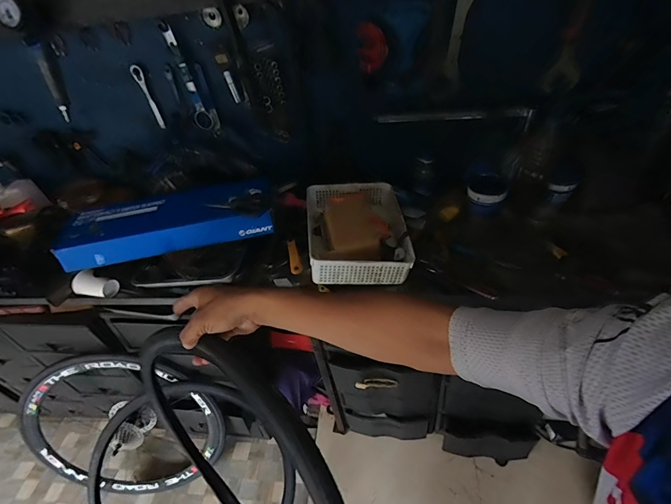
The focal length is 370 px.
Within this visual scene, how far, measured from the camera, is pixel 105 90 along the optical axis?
98.2cm

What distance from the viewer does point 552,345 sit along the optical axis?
285 mm

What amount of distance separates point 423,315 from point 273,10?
0.795m

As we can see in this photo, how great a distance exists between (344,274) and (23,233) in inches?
37.62

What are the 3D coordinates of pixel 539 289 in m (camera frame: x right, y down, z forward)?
(0.451, 0.084, 0.808)

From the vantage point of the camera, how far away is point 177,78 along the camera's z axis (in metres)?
0.955

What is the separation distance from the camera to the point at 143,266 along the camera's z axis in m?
0.936

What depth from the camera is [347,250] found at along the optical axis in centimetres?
83.1

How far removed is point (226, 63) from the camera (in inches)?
35.93

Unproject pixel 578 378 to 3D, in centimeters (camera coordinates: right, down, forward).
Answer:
(17.6, 9.1, 26.4)

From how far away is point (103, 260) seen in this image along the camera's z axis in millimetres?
874

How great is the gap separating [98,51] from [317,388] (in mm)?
1283

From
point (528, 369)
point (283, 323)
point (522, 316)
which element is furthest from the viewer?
point (283, 323)

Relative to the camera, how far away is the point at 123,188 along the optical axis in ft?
3.737

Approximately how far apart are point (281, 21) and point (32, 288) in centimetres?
96.9

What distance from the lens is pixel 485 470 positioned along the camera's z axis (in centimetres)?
128.6

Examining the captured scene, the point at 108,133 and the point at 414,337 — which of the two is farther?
the point at 108,133

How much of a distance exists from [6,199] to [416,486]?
1.632 meters

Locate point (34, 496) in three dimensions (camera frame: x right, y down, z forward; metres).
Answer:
(-1.188, 0.967, 1.443)

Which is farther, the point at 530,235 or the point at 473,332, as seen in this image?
the point at 530,235

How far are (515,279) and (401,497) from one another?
90.8 cm

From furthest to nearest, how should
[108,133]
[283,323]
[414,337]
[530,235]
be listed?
[108,133] → [530,235] → [283,323] → [414,337]

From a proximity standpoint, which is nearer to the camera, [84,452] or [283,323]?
[283,323]
